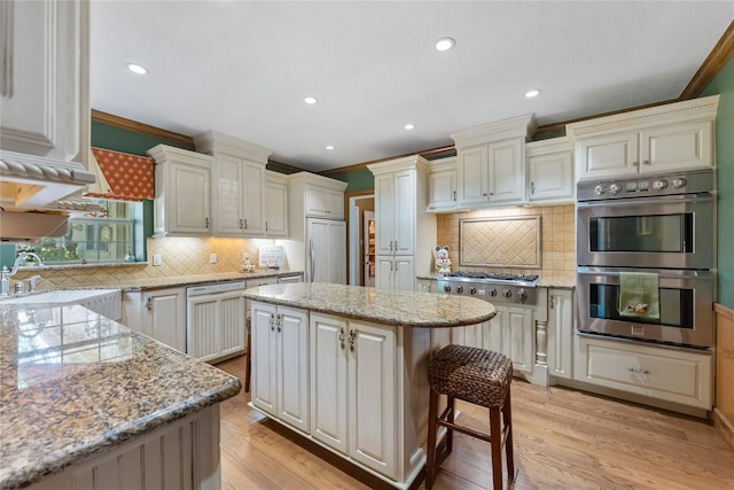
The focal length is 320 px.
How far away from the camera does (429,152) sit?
417cm

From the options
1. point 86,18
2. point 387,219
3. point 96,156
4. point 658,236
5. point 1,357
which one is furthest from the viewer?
point 387,219

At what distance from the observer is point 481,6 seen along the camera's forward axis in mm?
1709

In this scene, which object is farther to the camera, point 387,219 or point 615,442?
point 387,219

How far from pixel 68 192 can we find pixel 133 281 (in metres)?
3.10

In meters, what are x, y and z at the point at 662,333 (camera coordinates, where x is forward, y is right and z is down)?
(2.43, 2.26, 0.67)

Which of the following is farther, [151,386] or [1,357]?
[1,357]

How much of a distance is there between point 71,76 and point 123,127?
10.8ft

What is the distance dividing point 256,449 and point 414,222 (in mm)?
2659

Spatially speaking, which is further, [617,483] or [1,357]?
[617,483]

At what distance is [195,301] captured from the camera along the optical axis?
3203mm

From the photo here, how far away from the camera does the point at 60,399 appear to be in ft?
2.39

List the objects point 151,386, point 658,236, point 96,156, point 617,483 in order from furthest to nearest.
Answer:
point 96,156
point 658,236
point 617,483
point 151,386

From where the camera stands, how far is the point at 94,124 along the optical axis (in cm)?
299

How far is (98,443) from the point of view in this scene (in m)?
0.59

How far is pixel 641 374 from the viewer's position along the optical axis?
2.50 metres

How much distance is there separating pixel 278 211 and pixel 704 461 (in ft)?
14.7

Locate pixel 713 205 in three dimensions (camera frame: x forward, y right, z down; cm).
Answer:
(227, 248, -28)

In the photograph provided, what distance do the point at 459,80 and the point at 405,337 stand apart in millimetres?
2016

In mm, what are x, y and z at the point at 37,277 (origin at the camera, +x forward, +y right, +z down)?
(2443, -2538, 247)

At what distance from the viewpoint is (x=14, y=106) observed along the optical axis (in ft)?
1.77

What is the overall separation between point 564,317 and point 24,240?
3520 millimetres

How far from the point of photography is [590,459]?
6.27 ft
